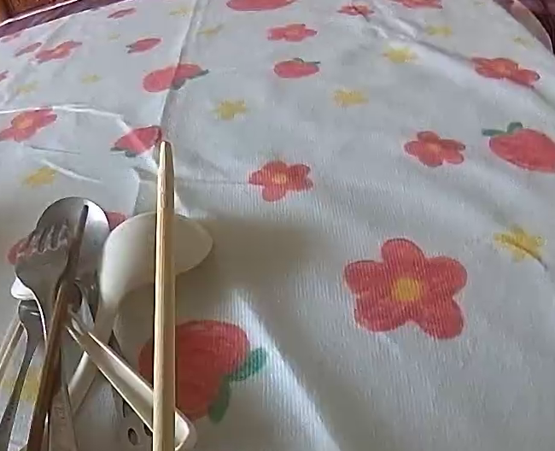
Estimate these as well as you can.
Relative to the camera, the pale chopstick near (162, 329) sits at a depth of 0.14 m.
The pale chopstick near (162, 329) and the spot at (67, 2) sit about 1.24 m from each other.
The estimated depth of the spot at (353, 246) from the camera is 0.25 m.
The spot at (271, 195) has a depth from the camera of 0.28 m.
The spot at (46, 149) appears at a camera distance of 0.36 m.
The image puts the spot at (73, 144) at a depth of 0.36 m.
